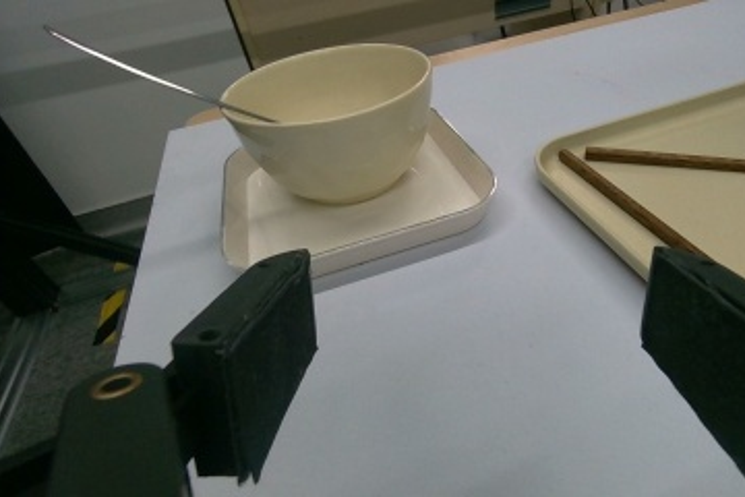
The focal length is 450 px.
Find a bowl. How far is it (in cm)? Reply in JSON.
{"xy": [342, 96], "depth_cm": 30.8}
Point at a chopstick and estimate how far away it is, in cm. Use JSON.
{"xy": [601, 154], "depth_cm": 27.6}
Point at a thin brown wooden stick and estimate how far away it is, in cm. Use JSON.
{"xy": [650, 222], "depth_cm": 22.1}
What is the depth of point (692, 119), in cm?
30.3
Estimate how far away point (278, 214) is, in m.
0.27
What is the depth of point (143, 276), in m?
0.25
